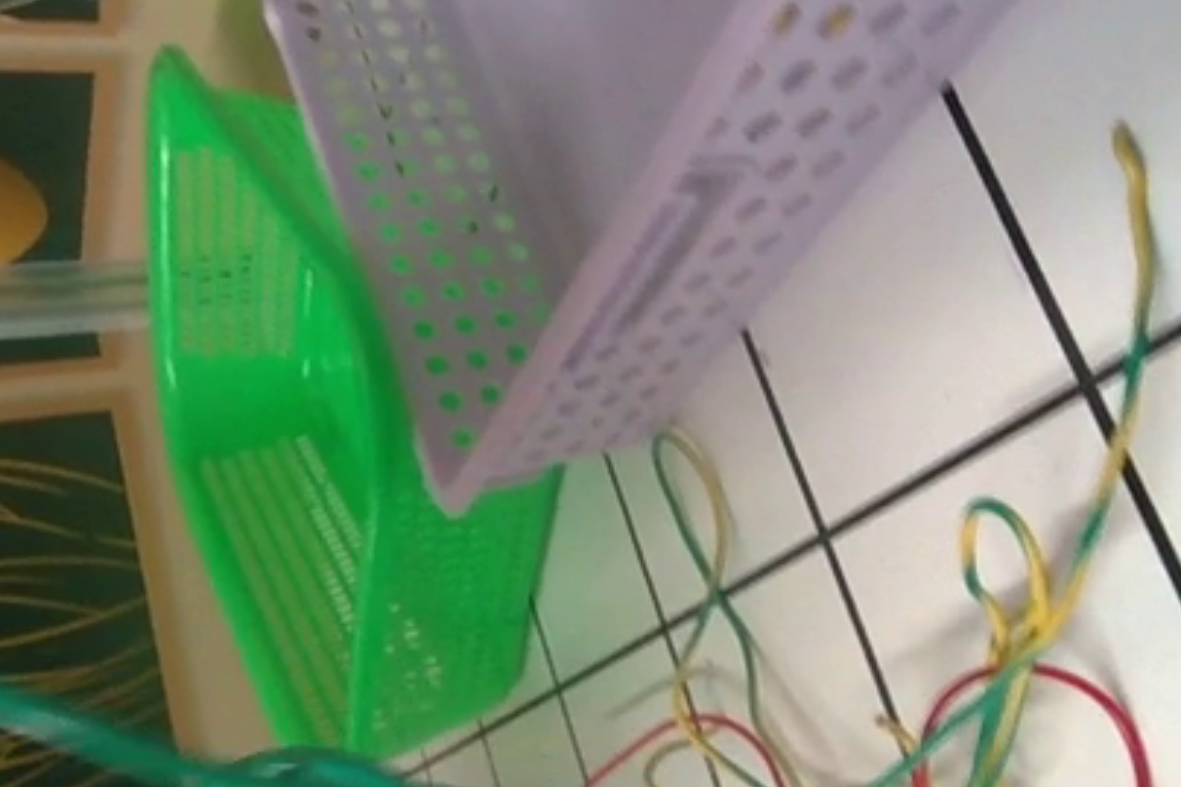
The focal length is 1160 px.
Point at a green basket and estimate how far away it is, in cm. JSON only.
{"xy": [378, 612], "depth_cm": 41.6}
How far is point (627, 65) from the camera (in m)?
0.386
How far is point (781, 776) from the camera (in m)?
0.370
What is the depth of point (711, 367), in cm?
36.8
